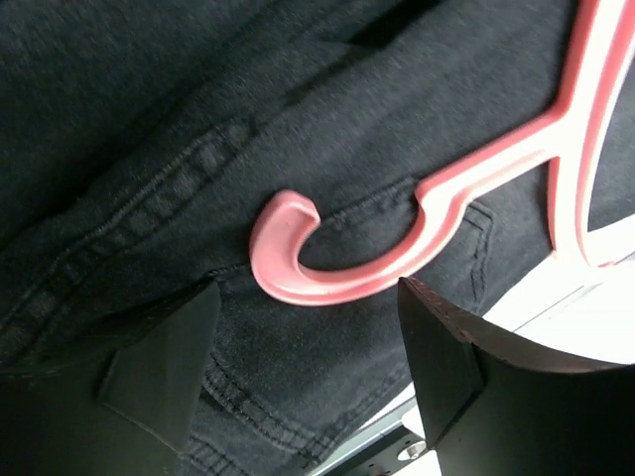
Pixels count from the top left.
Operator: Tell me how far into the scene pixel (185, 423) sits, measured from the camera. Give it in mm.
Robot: 116 millimeters
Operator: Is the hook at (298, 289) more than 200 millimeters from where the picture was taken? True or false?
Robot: false
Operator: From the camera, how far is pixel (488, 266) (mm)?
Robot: 181 millimeters
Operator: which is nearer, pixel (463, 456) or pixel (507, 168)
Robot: pixel (463, 456)
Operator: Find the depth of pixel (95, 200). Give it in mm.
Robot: 90 millimeters
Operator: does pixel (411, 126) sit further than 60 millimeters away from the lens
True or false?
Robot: true
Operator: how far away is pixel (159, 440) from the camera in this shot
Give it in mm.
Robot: 98 millimeters
